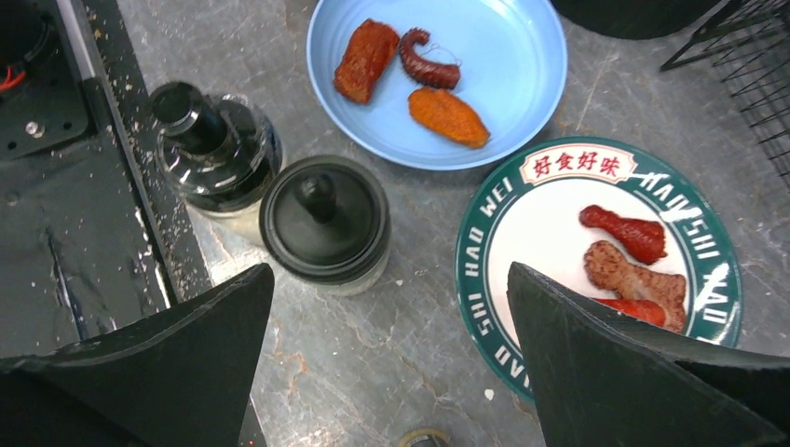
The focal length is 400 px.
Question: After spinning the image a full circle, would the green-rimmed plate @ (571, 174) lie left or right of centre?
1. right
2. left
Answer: 1. right

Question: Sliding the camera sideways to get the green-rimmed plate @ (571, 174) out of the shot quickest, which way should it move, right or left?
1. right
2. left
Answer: 2. left

